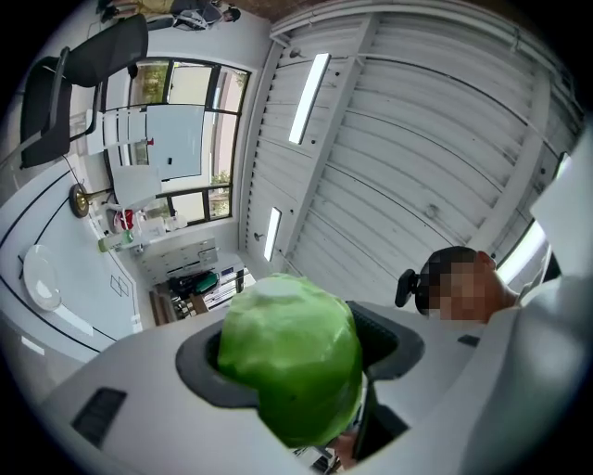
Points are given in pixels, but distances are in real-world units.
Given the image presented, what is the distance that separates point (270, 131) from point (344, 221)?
221.5cm

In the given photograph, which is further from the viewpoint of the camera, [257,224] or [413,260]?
[257,224]

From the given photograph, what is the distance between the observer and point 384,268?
1564 mm

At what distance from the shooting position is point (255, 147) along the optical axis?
2684mm

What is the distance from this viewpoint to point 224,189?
322.3cm

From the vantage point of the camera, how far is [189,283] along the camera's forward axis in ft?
10.366

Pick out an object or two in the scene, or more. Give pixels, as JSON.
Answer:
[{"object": "plate", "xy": [42, 279]}, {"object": "cabbage", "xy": [289, 357]}]

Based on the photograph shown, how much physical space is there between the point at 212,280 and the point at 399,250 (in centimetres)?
460.8

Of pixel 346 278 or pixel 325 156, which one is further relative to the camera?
pixel 346 278

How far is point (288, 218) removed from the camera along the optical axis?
254.2cm

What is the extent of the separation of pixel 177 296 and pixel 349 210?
4.850 metres

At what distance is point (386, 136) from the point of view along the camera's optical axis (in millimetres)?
1127

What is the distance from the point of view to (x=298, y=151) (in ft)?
6.459

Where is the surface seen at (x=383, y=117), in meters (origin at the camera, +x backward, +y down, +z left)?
(-1.067, -1.264, -0.885)

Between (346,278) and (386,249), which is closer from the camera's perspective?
(386,249)

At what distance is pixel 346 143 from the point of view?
1.454 meters

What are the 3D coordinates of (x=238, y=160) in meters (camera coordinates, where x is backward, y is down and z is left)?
(-2.783, -1.746, 1.362)

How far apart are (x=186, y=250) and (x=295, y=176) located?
2.760 meters
